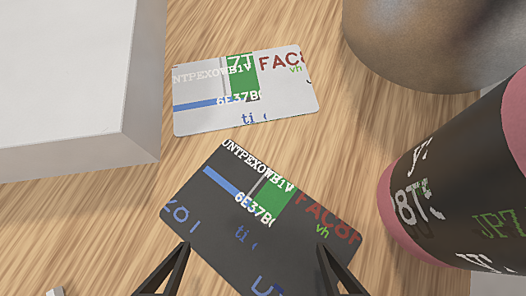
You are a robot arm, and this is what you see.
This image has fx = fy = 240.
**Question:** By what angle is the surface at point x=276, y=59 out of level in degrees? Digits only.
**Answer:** 0

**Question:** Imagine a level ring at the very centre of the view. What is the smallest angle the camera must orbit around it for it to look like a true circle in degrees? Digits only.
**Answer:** 23

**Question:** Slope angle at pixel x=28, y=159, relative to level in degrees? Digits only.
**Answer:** 90

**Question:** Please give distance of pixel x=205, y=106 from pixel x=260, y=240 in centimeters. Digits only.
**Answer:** 8

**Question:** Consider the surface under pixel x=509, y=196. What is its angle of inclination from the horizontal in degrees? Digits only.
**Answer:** 90

